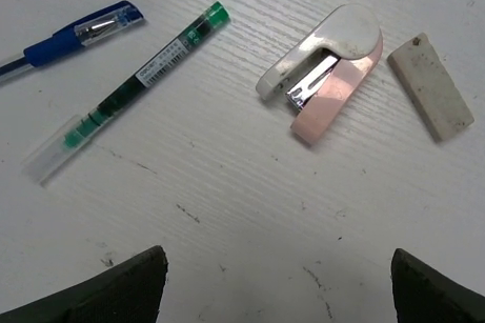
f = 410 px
Planning a pinch grasp on the white eraser: how wide is it? Measure in millimetres. Leave out the unit.
=> 22
How long is the white eraser physically? Measure in millimetres. Leave out the unit.
=> 53
What's the distance from my viewpoint to the white eraser? Measure in millimetres. Leave out the unit.
=> 212
What's the distance between the white eraser at (415,62) and the blue pen at (103,23)? Measure in millimetres. Leave out the unit.
=> 165
